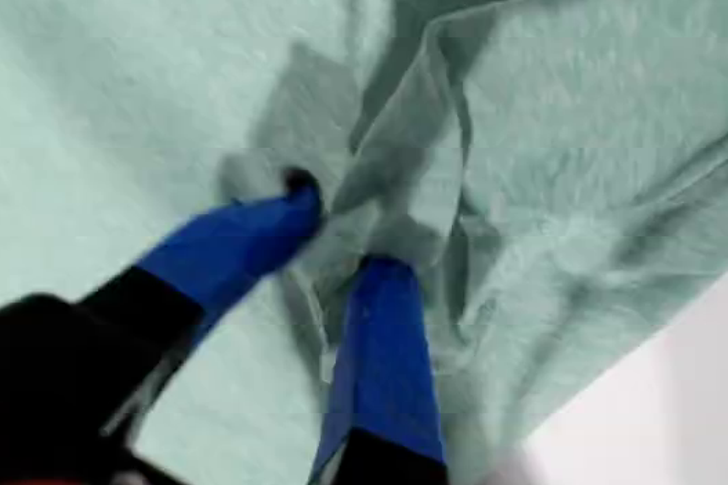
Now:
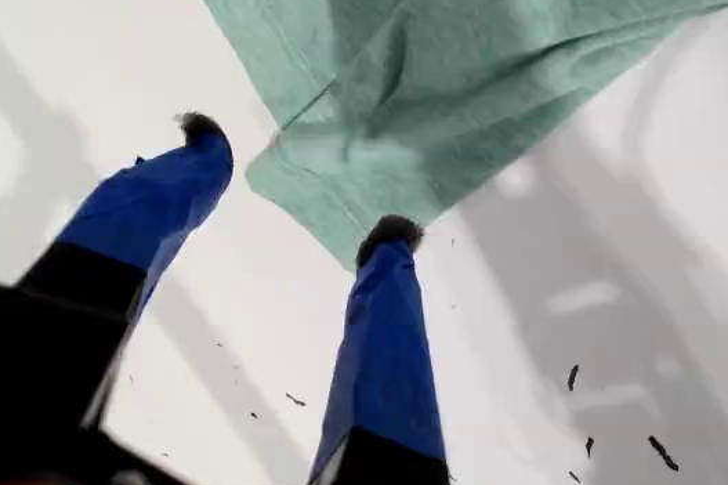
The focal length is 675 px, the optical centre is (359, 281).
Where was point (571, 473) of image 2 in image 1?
out of view
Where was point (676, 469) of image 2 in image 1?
out of view
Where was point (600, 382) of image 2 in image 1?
out of view
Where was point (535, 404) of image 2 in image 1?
out of view
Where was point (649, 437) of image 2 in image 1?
out of view
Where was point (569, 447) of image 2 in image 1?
out of view
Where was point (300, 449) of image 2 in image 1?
out of view
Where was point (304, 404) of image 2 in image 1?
out of view
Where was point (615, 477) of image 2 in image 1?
out of view
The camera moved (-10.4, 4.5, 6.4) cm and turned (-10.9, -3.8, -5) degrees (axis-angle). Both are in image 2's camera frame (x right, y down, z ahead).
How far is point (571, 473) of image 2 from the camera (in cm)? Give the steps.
Match in image 1: out of view, so can't triangulate
Estimated depth ~ 25.9 cm
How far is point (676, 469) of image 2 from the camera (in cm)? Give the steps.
Match in image 1: out of view, so can't triangulate
Estimated depth ~ 23.7 cm
